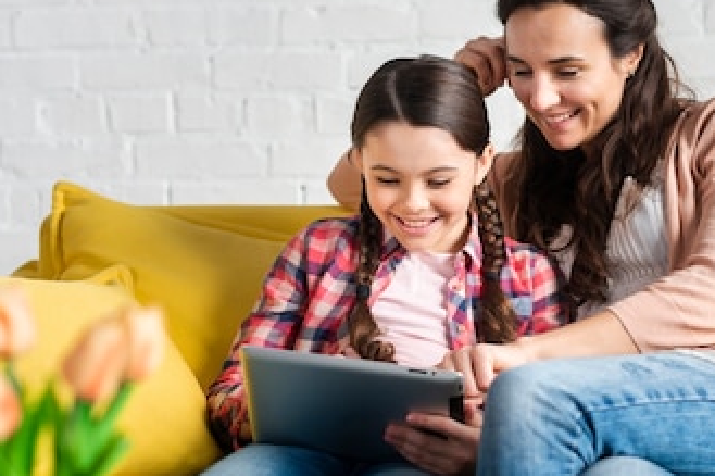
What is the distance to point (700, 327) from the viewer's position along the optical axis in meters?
1.89

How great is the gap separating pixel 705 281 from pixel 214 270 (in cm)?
76

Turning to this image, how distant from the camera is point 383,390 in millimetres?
1791

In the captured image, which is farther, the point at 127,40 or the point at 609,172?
the point at 127,40

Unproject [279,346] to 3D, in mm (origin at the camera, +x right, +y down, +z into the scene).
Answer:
(-104, 145, 2114)

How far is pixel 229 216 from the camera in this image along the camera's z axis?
2.49 meters

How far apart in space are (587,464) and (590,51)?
606 mm

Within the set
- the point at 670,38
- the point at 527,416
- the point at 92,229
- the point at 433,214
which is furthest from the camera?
the point at 670,38

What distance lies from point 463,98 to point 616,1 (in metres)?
0.24

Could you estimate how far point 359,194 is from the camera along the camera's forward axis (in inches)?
88.7

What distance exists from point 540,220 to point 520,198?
6 cm

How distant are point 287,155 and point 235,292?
0.74 meters

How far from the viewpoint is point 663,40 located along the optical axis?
2915 millimetres

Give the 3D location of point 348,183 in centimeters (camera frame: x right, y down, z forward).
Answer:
(-1, -8, 227)

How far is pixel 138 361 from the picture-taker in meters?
0.88

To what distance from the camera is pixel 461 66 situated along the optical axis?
83.4 inches

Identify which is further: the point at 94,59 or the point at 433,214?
the point at 94,59

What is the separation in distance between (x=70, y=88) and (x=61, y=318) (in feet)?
3.53

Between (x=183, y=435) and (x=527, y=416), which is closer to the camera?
(x=527, y=416)

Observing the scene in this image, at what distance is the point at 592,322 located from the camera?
191cm

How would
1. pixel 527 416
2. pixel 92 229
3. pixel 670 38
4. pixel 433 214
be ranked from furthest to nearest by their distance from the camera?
pixel 670 38 → pixel 92 229 → pixel 433 214 → pixel 527 416

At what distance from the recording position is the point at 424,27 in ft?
9.74

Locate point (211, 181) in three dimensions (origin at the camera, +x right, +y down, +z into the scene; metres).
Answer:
(-0.28, -0.11, 3.03)
